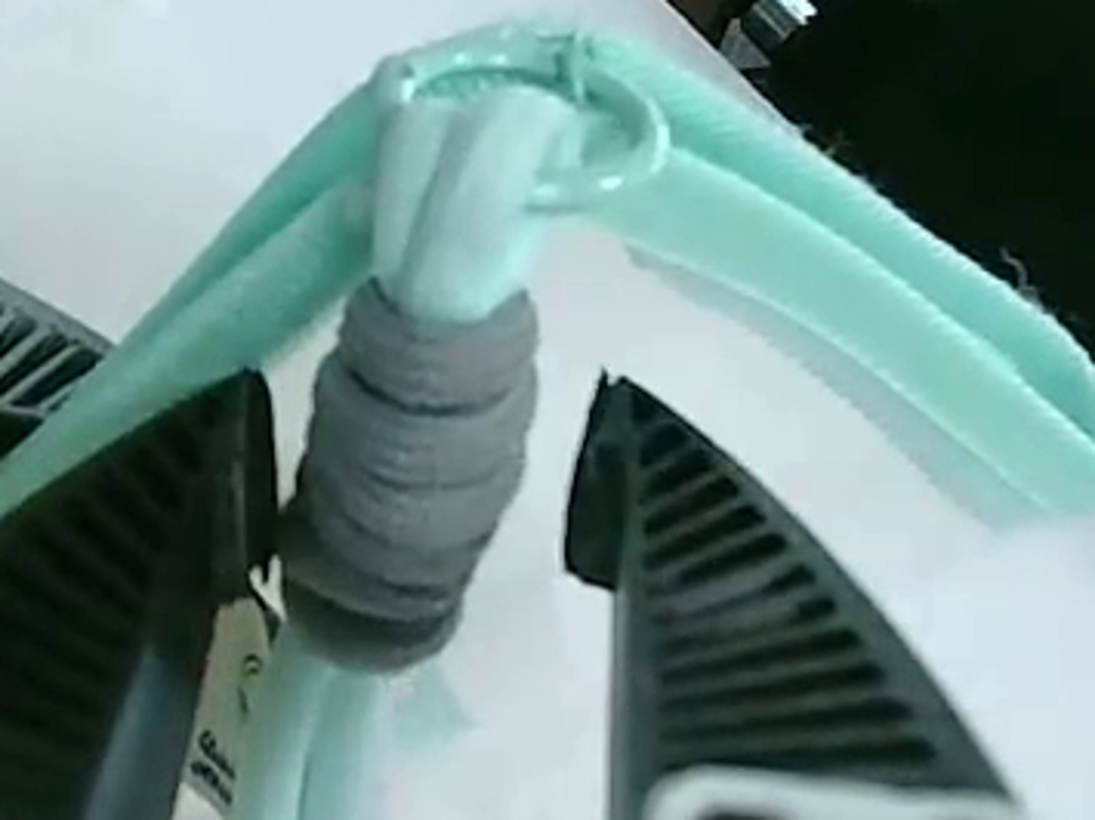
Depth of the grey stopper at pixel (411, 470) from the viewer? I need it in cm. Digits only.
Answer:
12.0
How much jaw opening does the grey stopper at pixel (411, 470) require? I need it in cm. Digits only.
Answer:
1.9
